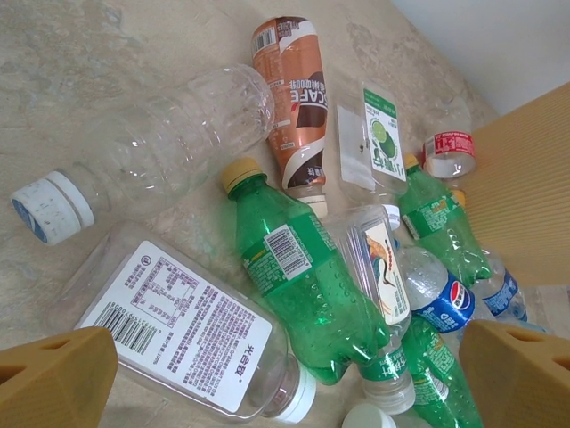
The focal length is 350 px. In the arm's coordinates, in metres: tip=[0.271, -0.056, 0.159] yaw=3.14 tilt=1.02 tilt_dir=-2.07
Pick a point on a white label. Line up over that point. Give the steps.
White label: at (176, 327)
Where the gripper would land: (154, 344)
Gap right in the picture ~ 0.010 m
Gap up in the picture ~ 0.008 m
Picture right, in the arm's axes = (cos(yaw), sin(yaw)) = (cos(3.14), sin(3.14)) = (-1.000, 0.002)
Picture up, in the arm's axes = (-sin(yaw), cos(yaw)) = (-0.002, -1.000)
Move = gap right * picture right + gap up * picture up = 0.010 * (-1.000, 0.002) + 0.008 * (-0.002, -1.000) = (-0.010, -0.008) m
Goal = tip + move = (0.271, -0.056) + (-0.010, -0.008) = (0.261, -0.064) m
Distance to move = sqrt((-0.010)**2 + (-0.008)**2) = 0.013 m
Lined up before the move (within 0.02 m)? 0.013 < 0.02, so yes
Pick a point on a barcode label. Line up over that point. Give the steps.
Barcode label: at (281, 242)
Where the gripper would land: (154, 344)
Gap right in the picture ~ 0.064 m
Gap up in the picture ~ 0.060 m
Picture right, in the arm's axes = (cos(yaw), sin(yaw)) = (cos(3.14), sin(3.14)) = (-1.000, 0.002)
Picture up, in the arm's axes = (-sin(yaw), cos(yaw)) = (-0.002, -1.000)
Move = gap right * picture right + gap up * picture up = 0.064 * (-1.000, 0.002) + 0.060 * (-0.002, -1.000) = (-0.064, -0.060) m
Goal = tip + move = (0.271, -0.056) + (-0.064, -0.060) = (0.207, -0.116) m
Distance to move = sqrt((-0.064)**2 + (-0.060)**2) = 0.088 m
Lined up before the move (within 0.02 m)? 0.088 >= 0.02, so no
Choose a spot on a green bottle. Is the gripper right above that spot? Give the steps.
Green bottle: at (297, 269)
Where the gripper would land: (154, 344)
Gap right in the picture ~ 0.073 m
Gap up in the picture ~ 0.044 m
Picture right, in the arm's axes = (cos(yaw), sin(yaw)) = (cos(3.14), sin(3.14)) = (-1.000, 0.002)
Picture up, in the arm's axes = (-sin(yaw), cos(yaw)) = (-0.002, -1.000)
Move = gap right * picture right + gap up * picture up = 0.073 * (-1.000, 0.002) + 0.044 * (-0.002, -1.000) = (-0.073, -0.044) m
Goal = tip + move = (0.271, -0.056) + (-0.073, -0.044) = (0.198, -0.100) m
Distance to move = sqrt((-0.073)**2 + (-0.044)**2) = 0.085 m
Lined up (within 0.02 m)? 0.085 >= 0.02, so no
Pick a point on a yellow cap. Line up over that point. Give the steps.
Yellow cap: at (242, 168)
Where the gripper would land: (154, 344)
Gap right in the picture ~ 0.049 m
Gap up in the picture ~ 0.118 m
Picture right, in the arm's axes = (cos(yaw), sin(yaw)) = (cos(3.14), sin(3.14)) = (-1.000, 0.002)
Picture up, in the arm's axes = (-sin(yaw), cos(yaw)) = (-0.002, -1.000)
Move = gap right * picture right + gap up * picture up = 0.049 * (-1.000, 0.002) + 0.118 * (-0.002, -1.000) = (-0.049, -0.118) m
Goal = tip + move = (0.271, -0.056) + (-0.049, -0.118) = (0.222, -0.174) m
Distance to move = sqrt((-0.049)**2 + (-0.118)**2) = 0.128 m
Lined up before the move (within 0.02 m)? 0.128 >= 0.02, so no
